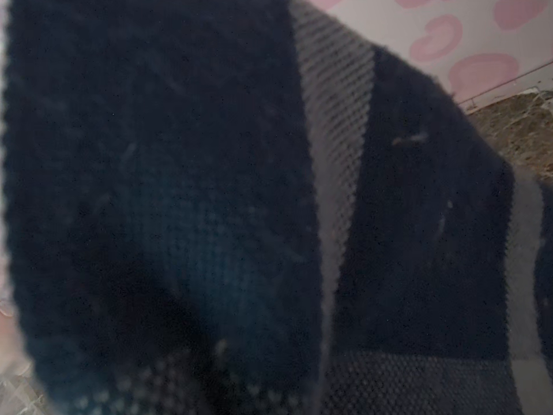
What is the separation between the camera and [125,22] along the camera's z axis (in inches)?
2.29

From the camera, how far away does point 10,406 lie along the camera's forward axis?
614mm

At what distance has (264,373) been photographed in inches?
2.78

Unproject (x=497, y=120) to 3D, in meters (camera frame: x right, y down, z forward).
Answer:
(0.177, -0.067, 0.335)

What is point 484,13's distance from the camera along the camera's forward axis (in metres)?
0.299

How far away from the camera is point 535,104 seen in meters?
0.323

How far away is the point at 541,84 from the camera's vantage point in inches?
13.44

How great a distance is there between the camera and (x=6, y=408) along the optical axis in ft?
2.023

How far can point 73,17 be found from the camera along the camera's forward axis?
55 millimetres
